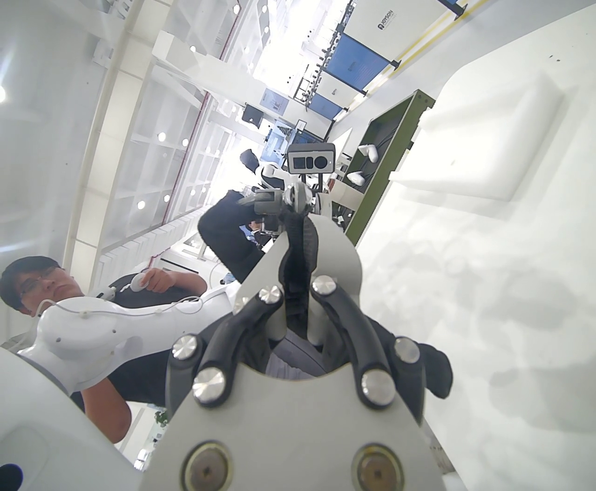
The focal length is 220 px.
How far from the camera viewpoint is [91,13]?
274.3 centimetres

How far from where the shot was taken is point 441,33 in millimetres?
2425

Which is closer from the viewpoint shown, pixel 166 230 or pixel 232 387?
pixel 232 387

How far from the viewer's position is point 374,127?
979mm

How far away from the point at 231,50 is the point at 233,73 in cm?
172.2

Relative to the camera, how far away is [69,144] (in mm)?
3347

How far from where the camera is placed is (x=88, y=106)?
11.160ft

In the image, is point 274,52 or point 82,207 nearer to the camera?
point 82,207

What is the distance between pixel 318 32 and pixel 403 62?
3451mm

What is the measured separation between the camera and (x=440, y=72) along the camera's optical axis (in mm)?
2128

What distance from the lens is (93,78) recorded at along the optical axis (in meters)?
3.272

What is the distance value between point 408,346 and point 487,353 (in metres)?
0.255

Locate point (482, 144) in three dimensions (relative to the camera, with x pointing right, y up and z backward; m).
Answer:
(0.292, 0.146, -0.337)

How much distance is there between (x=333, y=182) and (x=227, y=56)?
6.404 meters

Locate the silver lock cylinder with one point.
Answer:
(295, 195)

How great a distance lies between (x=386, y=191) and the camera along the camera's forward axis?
0.720 m

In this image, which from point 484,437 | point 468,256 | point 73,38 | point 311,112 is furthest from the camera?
point 311,112

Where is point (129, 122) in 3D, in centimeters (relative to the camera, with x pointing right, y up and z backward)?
(-279.1, 189.2, -353.2)
